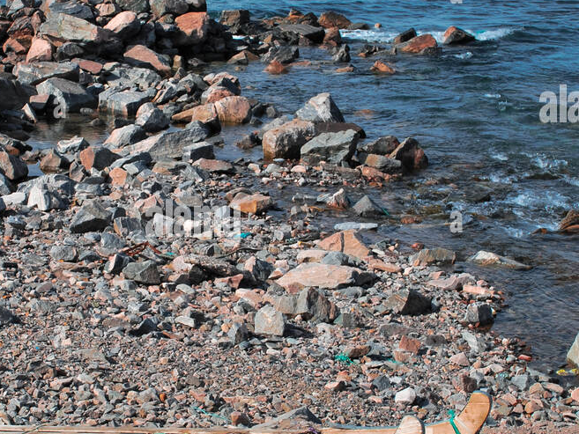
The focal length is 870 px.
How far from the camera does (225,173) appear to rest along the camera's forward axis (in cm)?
1551

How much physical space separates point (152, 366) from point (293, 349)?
59.4 inches

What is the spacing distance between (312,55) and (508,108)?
26.8 feet

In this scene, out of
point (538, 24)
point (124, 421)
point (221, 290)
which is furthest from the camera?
point (538, 24)

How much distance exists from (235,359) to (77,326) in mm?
1698

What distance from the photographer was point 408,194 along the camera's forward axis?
15.1m

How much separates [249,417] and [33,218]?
20.2 feet

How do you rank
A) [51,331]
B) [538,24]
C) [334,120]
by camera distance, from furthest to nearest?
[538,24]
[334,120]
[51,331]

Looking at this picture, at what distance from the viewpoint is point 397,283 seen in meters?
10.7

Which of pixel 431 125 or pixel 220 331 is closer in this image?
pixel 220 331

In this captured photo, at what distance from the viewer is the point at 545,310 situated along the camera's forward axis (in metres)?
10.7

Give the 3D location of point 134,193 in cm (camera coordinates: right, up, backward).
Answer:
(-251, 39, -1397)

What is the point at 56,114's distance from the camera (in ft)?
66.1

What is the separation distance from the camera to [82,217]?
1175 centimetres

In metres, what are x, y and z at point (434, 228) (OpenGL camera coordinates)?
(2.17, -0.18, -13.49)

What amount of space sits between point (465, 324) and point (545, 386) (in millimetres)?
1491

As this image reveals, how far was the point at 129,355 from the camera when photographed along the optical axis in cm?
807

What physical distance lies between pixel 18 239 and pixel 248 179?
16.6 feet

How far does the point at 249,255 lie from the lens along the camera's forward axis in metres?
11.5

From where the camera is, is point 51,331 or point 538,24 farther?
point 538,24

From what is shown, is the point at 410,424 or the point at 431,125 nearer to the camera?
the point at 410,424

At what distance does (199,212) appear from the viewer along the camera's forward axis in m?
13.0

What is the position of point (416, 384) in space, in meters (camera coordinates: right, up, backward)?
(1.17, -1.56, -8.21)
